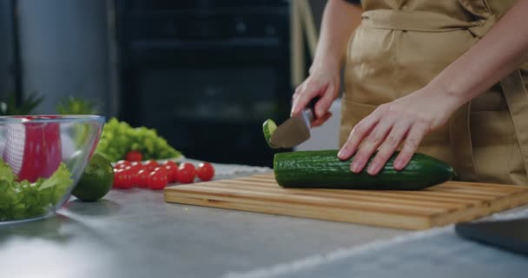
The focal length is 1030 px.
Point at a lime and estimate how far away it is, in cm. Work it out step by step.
Position in the image: (95, 180)
Edge pixels: (83, 201), (106, 159)
Size in the image = √((106 - 83)² + (201 - 159)²) = 48 px
Actual size ≈ 6.2 cm
Depth = focal length · actual size / size in the image = 1030 · 6.2 / 48 = 133.0 cm
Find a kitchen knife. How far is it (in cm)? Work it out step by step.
Position in the image: (294, 129)
Edge pixels: (277, 146), (319, 98)
Size in the image = √((319 - 277)² + (146 - 98)²) = 64 px
Actual size ≈ 9.0 cm
Depth = focal length · actual size / size in the image = 1030 · 9.0 / 64 = 144.8 cm
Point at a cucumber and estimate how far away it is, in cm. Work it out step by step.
Position in the image: (348, 180)
Edge pixels: (273, 169), (454, 175)
Size in the image = √((454 - 273)² + (175 - 169)²) = 181 px
Actual size ≈ 23.1 cm
Depth = focal length · actual size / size in the image = 1030 · 23.1 / 181 = 131.5 cm
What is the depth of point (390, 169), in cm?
130.7
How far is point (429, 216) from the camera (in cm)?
114.3
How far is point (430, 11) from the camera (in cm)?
153.9
